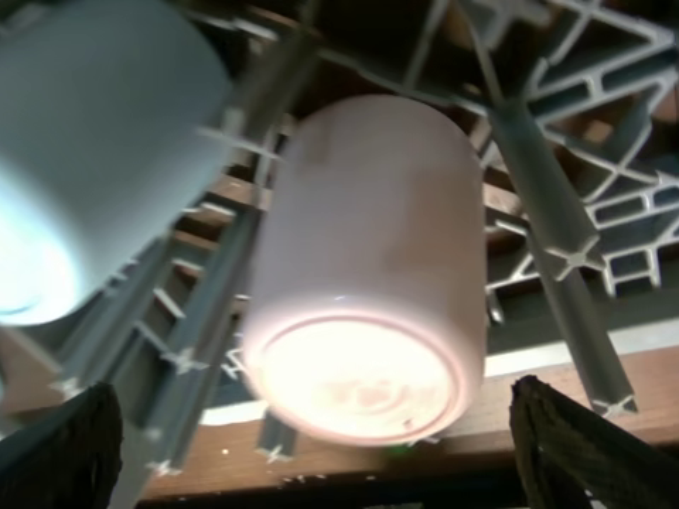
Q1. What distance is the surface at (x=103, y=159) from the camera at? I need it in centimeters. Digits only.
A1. 9.5

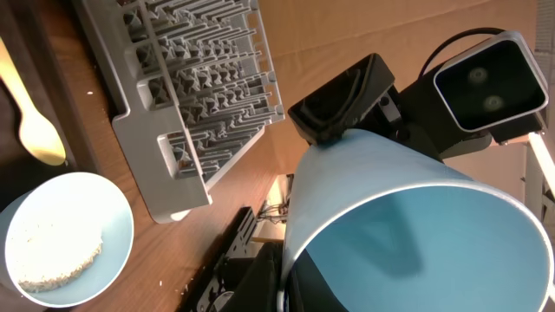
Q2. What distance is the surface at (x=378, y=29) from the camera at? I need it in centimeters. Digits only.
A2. 78.0

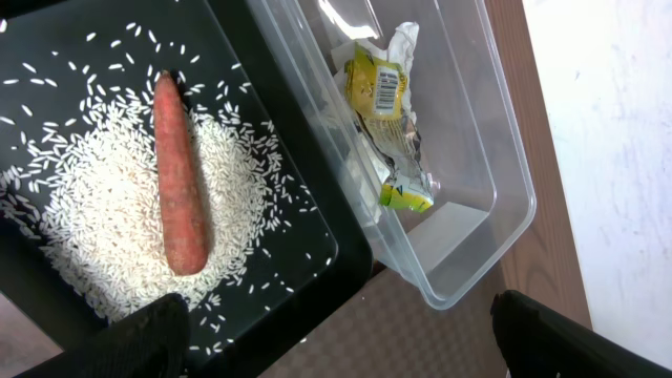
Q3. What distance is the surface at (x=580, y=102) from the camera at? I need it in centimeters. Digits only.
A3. 40.6

